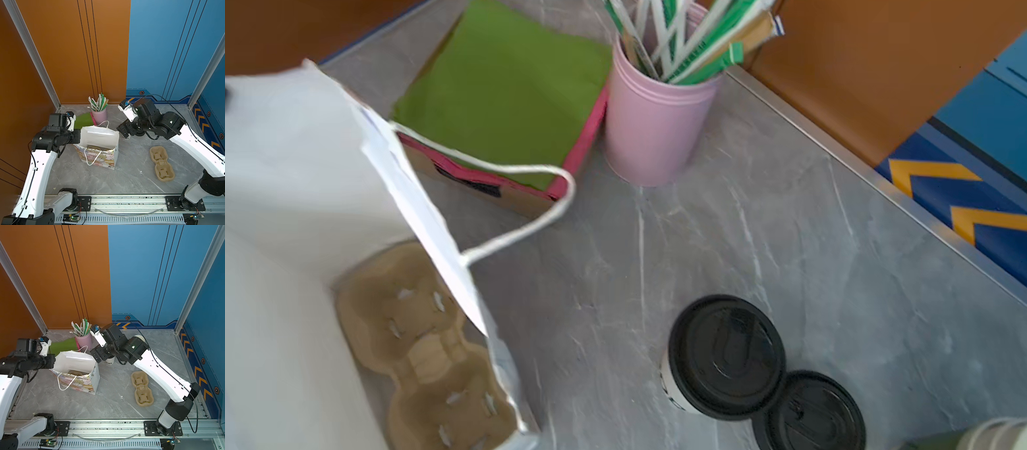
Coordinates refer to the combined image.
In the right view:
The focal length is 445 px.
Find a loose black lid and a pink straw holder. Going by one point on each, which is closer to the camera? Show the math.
Loose black lid: at (809, 425), depth ≈ 38.6 cm
Pink straw holder: at (651, 127), depth ≈ 43.2 cm
Compare the depths: 38.6 < 43.2
Closer to the camera: loose black lid
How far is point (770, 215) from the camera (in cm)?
51.3
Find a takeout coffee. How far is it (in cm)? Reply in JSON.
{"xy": [724, 356], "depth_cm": 32.7}
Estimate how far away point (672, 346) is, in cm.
34.0
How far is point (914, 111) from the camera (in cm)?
49.2
